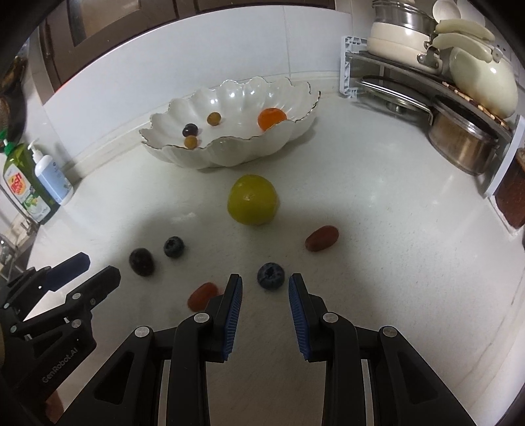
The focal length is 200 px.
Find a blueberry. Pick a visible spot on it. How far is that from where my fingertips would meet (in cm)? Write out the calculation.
Where the fingertips would meet: at (267, 281), depth ≈ 12.9 cm
Blueberry: at (270, 275), depth ≈ 15.6 cm
Ahead = object depth - fingertip depth = 15.6 - 12.9 = 2.7 cm
Right of the fingertips ≈ 0.3 cm
Down from the fingertips ≈ 0.3 cm
Straight-line distance = √(ahead² + right² + down²) = √(2.7² + 0.3² + 0.3²) = 2.7 cm
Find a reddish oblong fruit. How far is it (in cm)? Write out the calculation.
Location: (325, 237)
Opposite edges: (306, 248), (337, 229)
Apparent size = √((337 - 306)² + (248 - 229)²) = 36 px
Physical size ≈ 3.3 cm
Distance = focal length × physical size / apparent size = 200 × 3.3 / 36 = 18.3 cm
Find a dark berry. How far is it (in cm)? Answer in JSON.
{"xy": [141, 259], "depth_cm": 17.0}
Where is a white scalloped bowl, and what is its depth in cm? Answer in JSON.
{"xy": [238, 141], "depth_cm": 18.8}
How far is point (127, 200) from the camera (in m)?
0.261
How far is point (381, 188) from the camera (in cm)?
21.6
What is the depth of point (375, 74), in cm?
37.4
